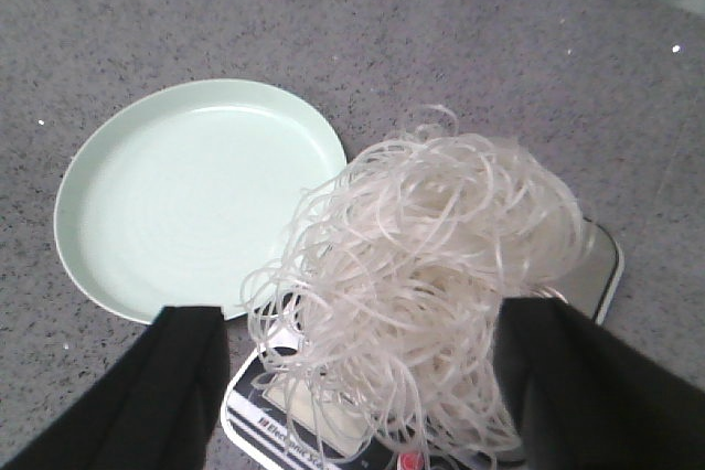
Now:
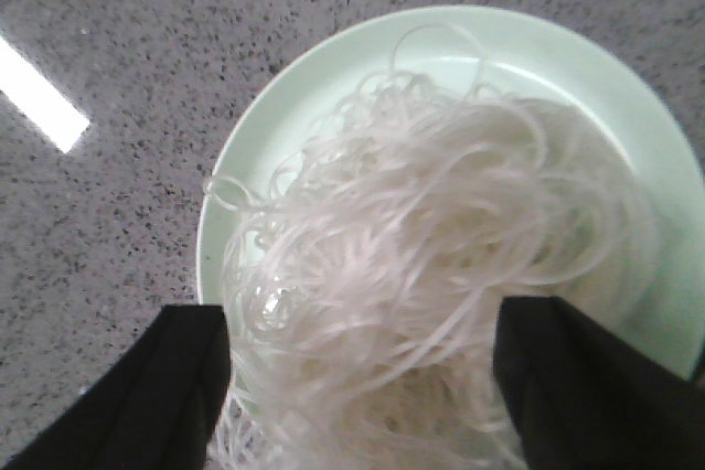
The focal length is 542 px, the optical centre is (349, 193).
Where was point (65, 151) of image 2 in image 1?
out of view
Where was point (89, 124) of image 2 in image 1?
out of view
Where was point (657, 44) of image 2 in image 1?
[320, 88]
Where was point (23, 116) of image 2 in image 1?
out of view
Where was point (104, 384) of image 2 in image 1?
on the gripper
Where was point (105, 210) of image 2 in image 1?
out of view
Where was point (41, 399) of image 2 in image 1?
out of view
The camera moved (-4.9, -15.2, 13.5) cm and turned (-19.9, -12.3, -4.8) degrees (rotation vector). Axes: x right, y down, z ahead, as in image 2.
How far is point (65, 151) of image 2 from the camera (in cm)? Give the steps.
In image 1: out of view, so can't triangulate
Estimated depth ≈ 26.3 cm
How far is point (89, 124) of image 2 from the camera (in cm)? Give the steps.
In image 1: out of view, so can't triangulate
Estimated depth ≈ 26.4 cm
